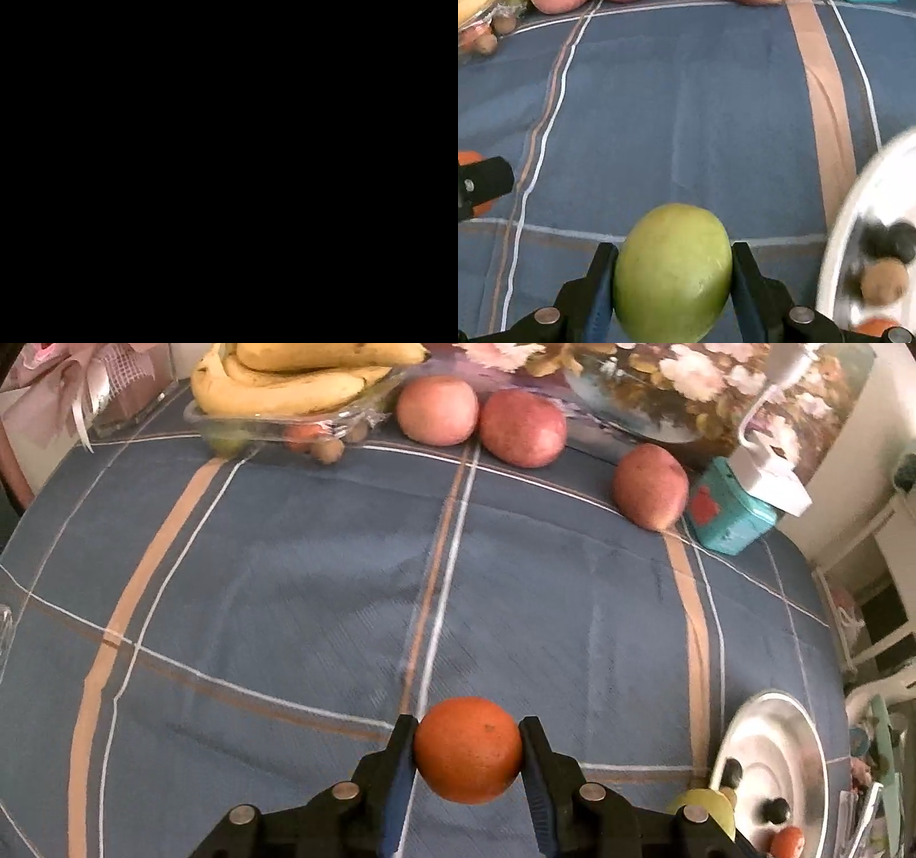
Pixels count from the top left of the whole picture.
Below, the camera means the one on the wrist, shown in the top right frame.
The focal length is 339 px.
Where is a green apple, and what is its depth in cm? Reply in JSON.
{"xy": [673, 277], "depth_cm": 9.5}
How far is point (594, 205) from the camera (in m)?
0.211
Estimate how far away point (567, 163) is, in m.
0.232
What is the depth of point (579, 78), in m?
0.271
